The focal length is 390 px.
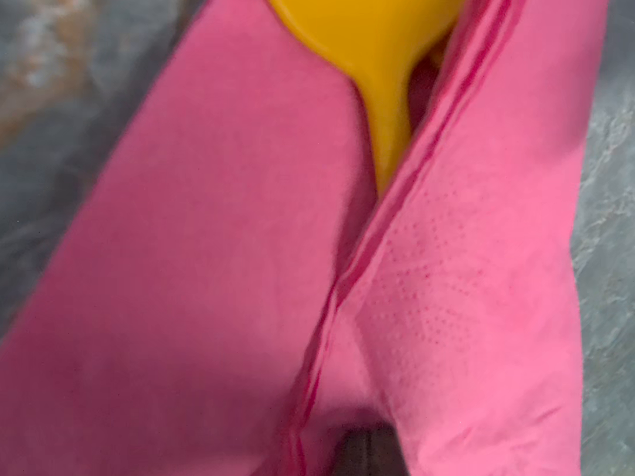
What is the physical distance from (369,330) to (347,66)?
48 mm

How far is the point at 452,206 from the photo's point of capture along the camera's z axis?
0.079m

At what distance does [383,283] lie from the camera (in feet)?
0.260

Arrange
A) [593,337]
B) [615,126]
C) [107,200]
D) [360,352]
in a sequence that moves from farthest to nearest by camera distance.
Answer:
[593,337] > [615,126] > [360,352] > [107,200]

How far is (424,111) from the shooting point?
7.0 centimetres

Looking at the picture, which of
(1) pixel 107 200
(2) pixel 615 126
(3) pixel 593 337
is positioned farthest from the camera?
(3) pixel 593 337

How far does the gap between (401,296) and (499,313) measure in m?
0.029

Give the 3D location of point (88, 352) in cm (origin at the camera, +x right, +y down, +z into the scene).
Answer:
(-3.4, 1.6, 6.6)

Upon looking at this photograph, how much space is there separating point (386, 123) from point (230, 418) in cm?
5.9

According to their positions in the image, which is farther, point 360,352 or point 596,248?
point 596,248

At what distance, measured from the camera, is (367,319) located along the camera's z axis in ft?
0.265

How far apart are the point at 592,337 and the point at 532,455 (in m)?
0.051

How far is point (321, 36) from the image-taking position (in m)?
0.062

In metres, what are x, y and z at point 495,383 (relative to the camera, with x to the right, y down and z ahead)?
(0.046, 0.034, 0.097)

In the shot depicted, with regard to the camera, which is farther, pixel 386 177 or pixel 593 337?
pixel 593 337

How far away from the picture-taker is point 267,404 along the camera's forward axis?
0.262 ft

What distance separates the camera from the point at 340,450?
0.282ft

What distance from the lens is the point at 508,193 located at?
83mm

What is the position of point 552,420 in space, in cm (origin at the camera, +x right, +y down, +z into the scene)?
(7.0, 5.0, 11.1)

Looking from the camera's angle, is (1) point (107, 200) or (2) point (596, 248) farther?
(2) point (596, 248)

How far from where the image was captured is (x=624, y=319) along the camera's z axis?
0.458ft

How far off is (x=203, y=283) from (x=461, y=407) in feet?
0.219

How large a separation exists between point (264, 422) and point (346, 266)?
0.033 m
